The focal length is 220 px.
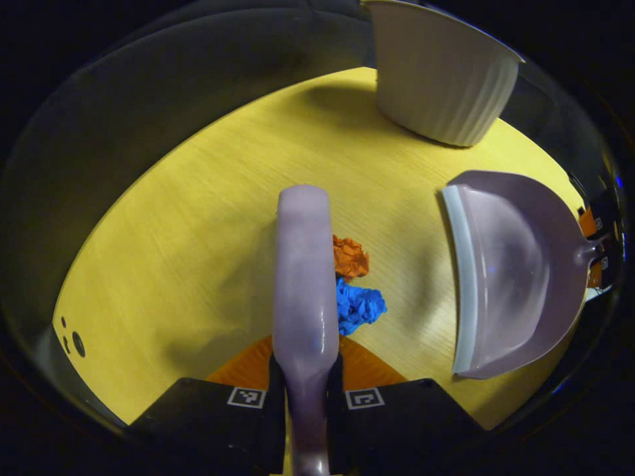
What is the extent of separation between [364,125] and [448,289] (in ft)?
0.80

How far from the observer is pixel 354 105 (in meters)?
0.27

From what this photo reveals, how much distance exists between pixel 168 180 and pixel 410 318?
328 millimetres

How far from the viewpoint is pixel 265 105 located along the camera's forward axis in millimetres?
290

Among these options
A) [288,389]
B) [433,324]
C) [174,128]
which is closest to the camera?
[288,389]

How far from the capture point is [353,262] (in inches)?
5.73

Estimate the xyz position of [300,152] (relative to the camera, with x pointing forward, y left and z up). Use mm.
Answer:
(225, 18, 112)

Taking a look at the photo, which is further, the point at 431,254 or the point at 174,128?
the point at 174,128

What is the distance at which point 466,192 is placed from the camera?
18.5 cm

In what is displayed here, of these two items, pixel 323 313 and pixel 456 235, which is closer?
pixel 323 313

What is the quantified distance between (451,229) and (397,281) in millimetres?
82

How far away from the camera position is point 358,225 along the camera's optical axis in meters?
0.18

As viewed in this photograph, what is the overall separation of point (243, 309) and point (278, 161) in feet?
0.58

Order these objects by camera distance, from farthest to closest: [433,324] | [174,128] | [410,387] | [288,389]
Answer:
1. [174,128]
2. [433,324]
3. [288,389]
4. [410,387]

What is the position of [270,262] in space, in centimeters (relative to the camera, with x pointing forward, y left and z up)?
(16.9, 3.9, -2.3)

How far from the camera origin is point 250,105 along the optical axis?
0.976 feet

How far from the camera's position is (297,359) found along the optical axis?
92mm

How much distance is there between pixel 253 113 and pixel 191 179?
0.17m

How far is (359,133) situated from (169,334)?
1.078 feet

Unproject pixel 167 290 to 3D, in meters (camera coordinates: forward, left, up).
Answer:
(0.159, 0.142, -0.057)

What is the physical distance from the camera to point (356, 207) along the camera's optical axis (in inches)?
7.40

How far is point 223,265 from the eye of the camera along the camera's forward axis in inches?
6.69

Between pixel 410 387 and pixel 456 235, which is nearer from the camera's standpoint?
pixel 410 387
